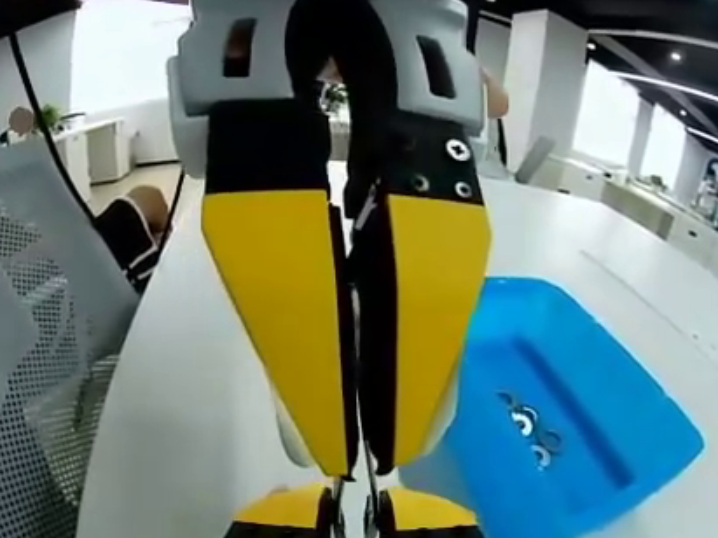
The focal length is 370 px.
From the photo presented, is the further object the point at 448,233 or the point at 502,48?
the point at 502,48

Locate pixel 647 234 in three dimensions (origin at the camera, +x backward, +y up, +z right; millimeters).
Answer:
(-805, 130, 803)

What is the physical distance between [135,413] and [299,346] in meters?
0.17

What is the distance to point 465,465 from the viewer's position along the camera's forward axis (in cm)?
15.4

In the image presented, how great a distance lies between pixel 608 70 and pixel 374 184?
19.708 ft

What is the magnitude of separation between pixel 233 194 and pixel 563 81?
190.76 inches

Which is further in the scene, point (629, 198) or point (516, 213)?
point (629, 198)

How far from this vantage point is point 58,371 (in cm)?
17.7

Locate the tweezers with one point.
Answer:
(367, 516)

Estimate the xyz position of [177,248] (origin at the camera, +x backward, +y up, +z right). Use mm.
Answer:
(-344, 25, -183)

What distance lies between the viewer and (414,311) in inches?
2.35

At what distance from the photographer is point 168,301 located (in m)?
0.26

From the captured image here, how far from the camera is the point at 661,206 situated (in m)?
2.27

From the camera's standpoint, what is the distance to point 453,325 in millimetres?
60

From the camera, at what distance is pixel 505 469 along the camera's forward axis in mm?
123

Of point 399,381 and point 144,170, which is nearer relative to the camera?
point 399,381

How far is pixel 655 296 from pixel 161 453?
1.959ft

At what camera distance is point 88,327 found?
0.713 feet
